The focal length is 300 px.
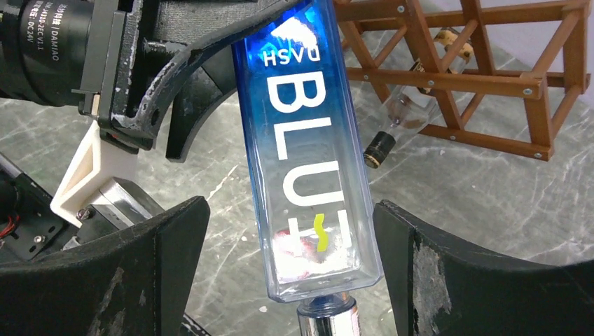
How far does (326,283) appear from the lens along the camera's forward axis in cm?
14.6

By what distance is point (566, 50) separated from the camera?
0.355m

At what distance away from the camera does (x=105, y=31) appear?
135 millimetres

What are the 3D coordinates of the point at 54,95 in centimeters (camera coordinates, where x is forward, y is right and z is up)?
(15.6, -12.9, 3.7)

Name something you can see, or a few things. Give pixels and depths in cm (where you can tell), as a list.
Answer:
- wine rack [489, 84]: 32.0 cm
- clear bottle [407, 112]

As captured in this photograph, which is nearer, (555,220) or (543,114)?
(543,114)

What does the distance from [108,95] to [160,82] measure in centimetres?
2.0

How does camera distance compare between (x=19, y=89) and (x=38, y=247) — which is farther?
(x=38, y=247)

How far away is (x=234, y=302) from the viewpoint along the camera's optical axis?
1.465 feet

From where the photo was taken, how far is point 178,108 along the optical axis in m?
0.209

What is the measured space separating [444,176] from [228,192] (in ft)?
1.177

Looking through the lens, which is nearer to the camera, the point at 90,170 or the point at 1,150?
the point at 90,170

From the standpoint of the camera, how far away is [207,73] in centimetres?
21.4

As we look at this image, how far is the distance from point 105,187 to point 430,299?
0.154 meters

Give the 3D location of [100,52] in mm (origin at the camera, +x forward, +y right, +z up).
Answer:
(134, -90, 51)

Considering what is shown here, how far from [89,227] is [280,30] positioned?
13.8 centimetres

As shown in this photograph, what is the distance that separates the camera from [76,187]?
0.144 meters

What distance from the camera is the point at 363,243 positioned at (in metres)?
0.150
